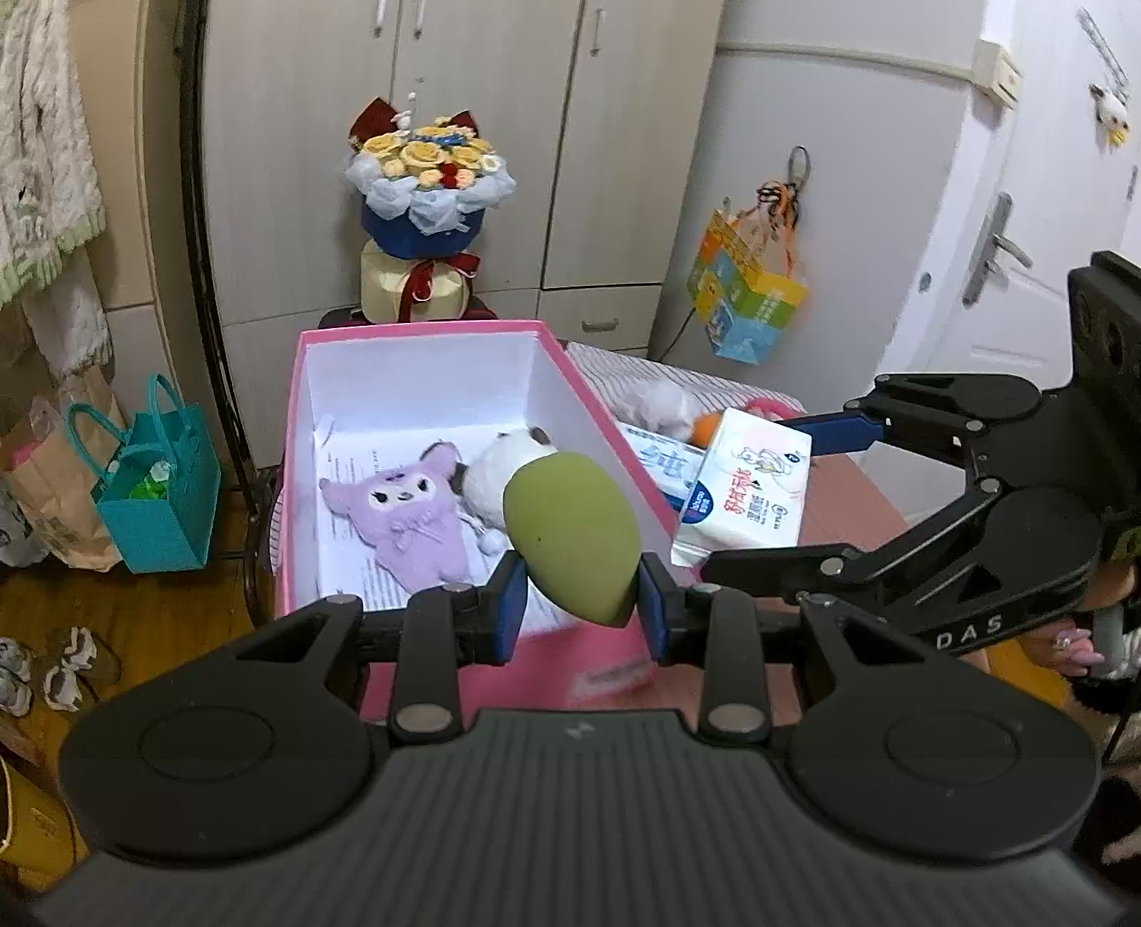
direction to move the teal bag at (160, 535) to reach the pink box at (374, 393), left or right: right
Judged by distance to the camera, the green egg-shaped sponge at (568, 516) versus the teal bag at (160, 535) is closer.
Horizontal move in the image needed to bring the purple plush at (401, 510) to the teal bag at (160, 535): left.
Judged by distance to the camera, the teal bag at (160, 535) versus the purple plush at (401, 510) is farther.
Relative to the green egg-shaped sponge at (568, 516), the teal bag at (160, 535) is on the left in the image.
toward the pink box at (374, 393), the camera-relative depth direction for the teal bag at (160, 535): closer
